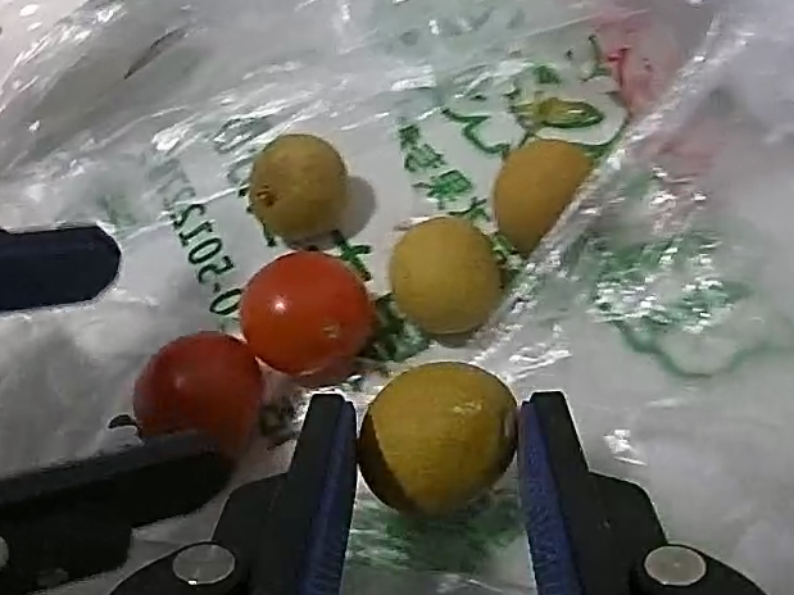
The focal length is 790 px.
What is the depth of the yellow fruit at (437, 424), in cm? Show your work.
Actual size: about 2.5 cm
Endpoints: (434, 519), (440, 364)
Size in the image = sqrt((440 - 434)^2 + (519 - 364)^2) = 155 px
Distance = focal length * actual size / size in the image = 790 * 2.5 / 155 = 12.7 cm
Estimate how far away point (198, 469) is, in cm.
12.4
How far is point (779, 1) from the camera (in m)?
0.152
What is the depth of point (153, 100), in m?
0.236
